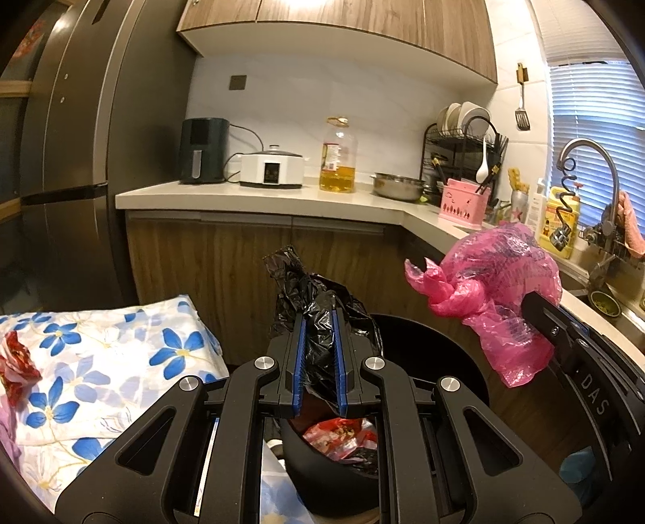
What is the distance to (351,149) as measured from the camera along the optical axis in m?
1.007

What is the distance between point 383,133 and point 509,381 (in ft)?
4.342

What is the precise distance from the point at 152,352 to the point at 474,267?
0.403 m

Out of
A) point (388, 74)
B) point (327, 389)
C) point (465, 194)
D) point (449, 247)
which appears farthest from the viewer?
point (388, 74)

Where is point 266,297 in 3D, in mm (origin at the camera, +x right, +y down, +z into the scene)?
(-183, 138, 820)

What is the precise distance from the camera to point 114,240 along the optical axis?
0.638 m

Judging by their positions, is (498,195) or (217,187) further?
(498,195)

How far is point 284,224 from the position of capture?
740 mm

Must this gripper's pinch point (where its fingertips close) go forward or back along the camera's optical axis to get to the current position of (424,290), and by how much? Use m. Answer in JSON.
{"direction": "forward", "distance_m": 0.020}

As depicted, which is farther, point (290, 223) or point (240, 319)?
point (240, 319)

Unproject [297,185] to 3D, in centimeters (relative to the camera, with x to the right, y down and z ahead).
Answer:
(-9.3, -29.7, 99.5)

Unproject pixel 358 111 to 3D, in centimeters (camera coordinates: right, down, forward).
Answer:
(20.1, -76.6, 112.8)

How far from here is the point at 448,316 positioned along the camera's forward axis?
0.460 ft

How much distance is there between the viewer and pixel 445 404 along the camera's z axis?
55mm

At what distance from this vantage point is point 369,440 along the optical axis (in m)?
0.301

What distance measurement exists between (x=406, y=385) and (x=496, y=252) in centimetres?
11.7

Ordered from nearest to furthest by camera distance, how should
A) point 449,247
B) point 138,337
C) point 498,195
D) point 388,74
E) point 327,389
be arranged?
point 327,389, point 138,337, point 449,247, point 498,195, point 388,74

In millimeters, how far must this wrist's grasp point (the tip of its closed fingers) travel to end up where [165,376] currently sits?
268

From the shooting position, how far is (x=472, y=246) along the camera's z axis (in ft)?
0.479

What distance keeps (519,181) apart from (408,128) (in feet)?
2.288

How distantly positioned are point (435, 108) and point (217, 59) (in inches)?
50.08

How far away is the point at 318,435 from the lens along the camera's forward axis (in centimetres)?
35.5

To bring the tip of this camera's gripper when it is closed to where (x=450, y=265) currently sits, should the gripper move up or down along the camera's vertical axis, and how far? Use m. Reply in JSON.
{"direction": "up", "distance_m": 0.029}

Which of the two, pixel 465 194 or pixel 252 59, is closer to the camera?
pixel 465 194

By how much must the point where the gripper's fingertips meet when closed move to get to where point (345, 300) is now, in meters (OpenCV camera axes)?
(0.015, -0.010, 0.007)

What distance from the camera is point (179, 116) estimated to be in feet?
3.140

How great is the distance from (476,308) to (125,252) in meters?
1.009
